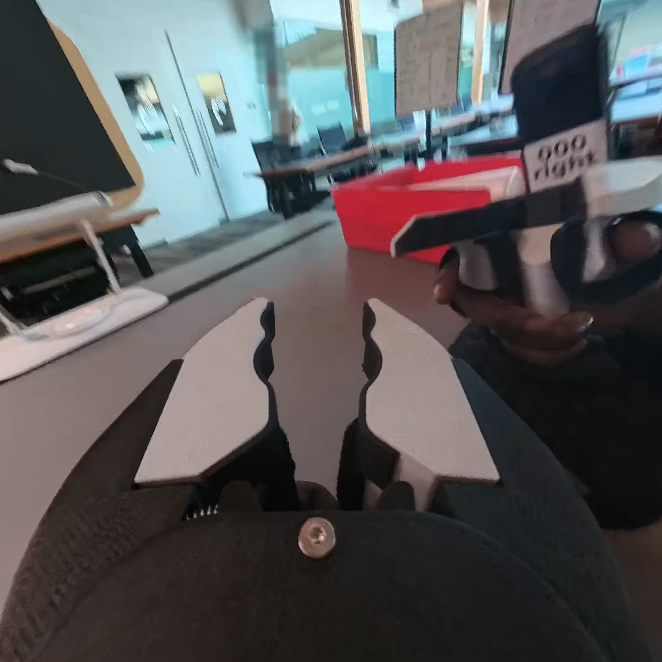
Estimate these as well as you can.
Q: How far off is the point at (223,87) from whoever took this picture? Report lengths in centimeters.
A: Roughly 454.3 centimeters
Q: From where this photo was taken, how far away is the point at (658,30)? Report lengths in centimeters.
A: Roughly 406.2 centimeters
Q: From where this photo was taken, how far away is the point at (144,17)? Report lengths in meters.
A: Roughly 3.624 meters
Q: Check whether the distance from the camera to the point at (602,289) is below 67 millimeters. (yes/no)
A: No
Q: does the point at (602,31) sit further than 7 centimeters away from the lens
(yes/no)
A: Yes
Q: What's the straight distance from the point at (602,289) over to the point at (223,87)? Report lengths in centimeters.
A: Roughly 599.2 centimeters
